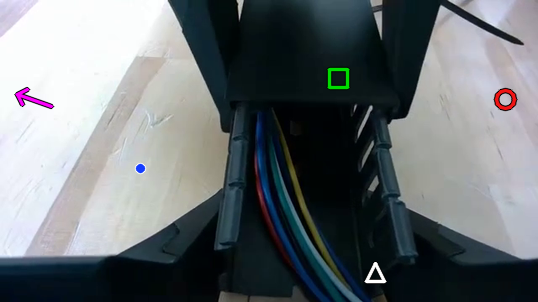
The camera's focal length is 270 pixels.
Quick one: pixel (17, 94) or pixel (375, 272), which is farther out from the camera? Pixel (17, 94).
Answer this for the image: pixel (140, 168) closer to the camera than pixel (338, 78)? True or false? False.
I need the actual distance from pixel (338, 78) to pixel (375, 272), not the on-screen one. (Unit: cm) 6.2 centimetres.
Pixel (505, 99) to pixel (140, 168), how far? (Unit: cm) 20.5 centimetres.
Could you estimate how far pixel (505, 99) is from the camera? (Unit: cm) 15.7 centimetres.
